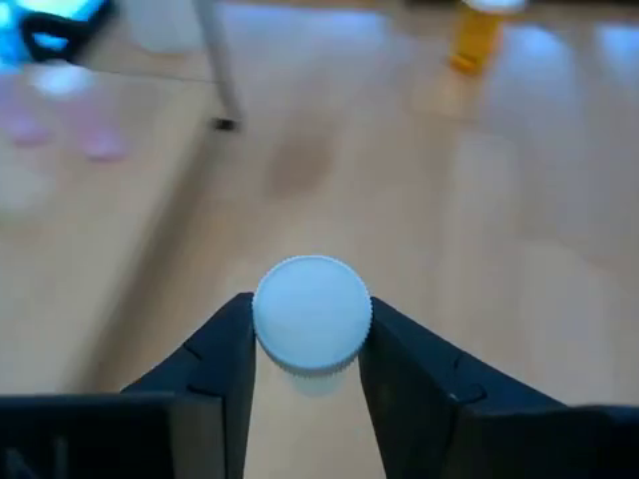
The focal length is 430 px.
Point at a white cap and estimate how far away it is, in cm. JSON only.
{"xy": [312, 306], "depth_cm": 9.4}
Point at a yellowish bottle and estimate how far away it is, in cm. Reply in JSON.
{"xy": [479, 39], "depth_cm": 36.6}
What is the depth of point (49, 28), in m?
0.44
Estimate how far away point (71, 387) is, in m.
0.22
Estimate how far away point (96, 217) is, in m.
0.28
